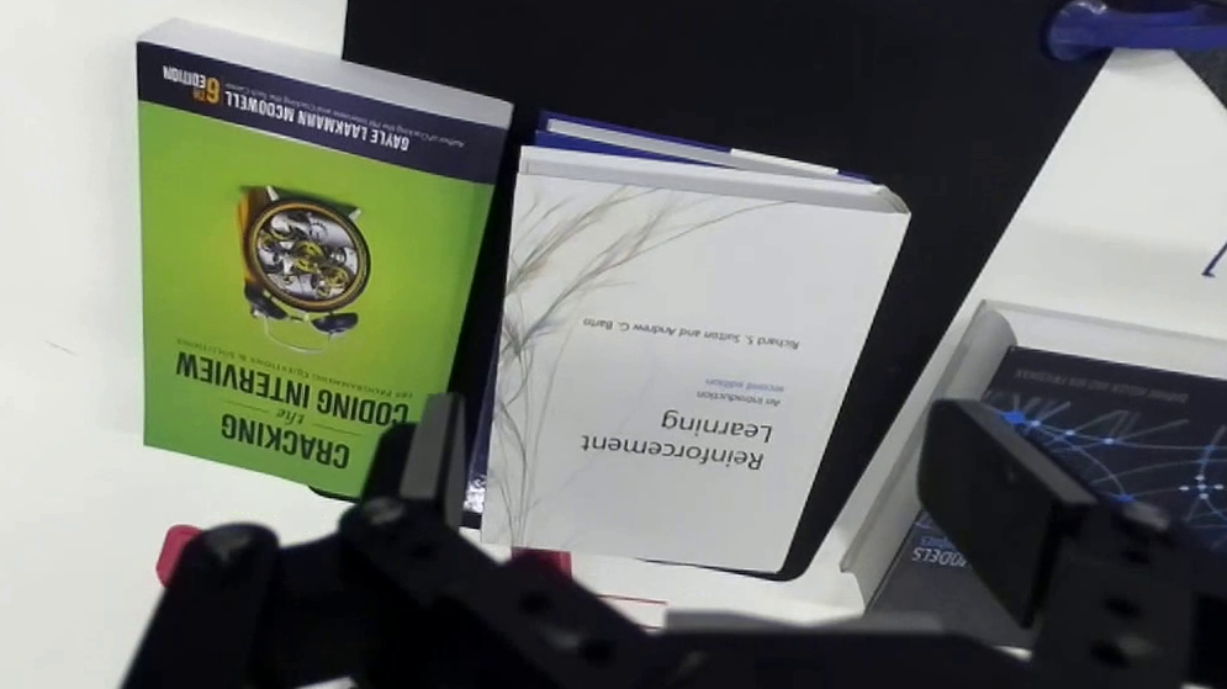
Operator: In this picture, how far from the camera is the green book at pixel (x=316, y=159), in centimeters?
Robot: 41.7
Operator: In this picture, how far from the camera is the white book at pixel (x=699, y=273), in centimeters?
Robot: 40.7
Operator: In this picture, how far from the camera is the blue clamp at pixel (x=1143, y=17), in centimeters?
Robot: 39.1
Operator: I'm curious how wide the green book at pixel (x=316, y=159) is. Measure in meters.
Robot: 0.174
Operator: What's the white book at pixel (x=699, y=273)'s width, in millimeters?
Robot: 180
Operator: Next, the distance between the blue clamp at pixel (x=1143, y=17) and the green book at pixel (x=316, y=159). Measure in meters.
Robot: 0.395
